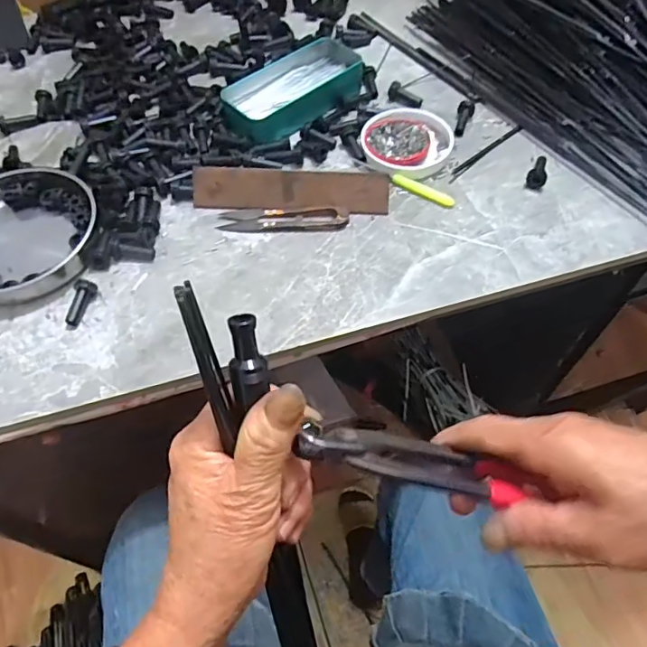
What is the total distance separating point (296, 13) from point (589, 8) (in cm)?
35.7

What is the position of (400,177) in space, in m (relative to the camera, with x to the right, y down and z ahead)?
(0.075, -0.141, 0.511)

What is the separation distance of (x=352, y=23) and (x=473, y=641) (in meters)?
0.70

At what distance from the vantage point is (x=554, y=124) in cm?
54.6

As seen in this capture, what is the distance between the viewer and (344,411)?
4.055 feet

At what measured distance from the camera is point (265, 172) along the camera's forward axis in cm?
49.4

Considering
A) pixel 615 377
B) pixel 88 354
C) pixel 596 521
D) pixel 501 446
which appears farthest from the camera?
pixel 615 377

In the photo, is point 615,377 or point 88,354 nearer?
point 88,354

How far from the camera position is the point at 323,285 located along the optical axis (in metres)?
0.45

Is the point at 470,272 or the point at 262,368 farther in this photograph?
the point at 470,272

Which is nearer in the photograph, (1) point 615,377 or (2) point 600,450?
(2) point 600,450

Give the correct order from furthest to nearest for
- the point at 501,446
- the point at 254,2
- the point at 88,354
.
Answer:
the point at 254,2
the point at 88,354
the point at 501,446

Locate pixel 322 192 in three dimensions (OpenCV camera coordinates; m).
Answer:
(-0.001, -0.122, 0.492)

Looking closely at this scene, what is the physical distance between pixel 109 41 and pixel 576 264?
1.988 ft

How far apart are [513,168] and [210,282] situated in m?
0.32

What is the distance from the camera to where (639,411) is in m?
1.25

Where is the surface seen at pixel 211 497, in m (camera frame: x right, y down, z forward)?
(-0.052, 0.081, 0.247)

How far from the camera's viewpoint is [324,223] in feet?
1.59

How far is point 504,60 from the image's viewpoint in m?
0.60

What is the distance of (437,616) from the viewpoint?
493mm

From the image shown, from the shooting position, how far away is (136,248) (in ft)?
1.54

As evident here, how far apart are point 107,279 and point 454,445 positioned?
12.70 inches

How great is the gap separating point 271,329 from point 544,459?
23.9 centimetres
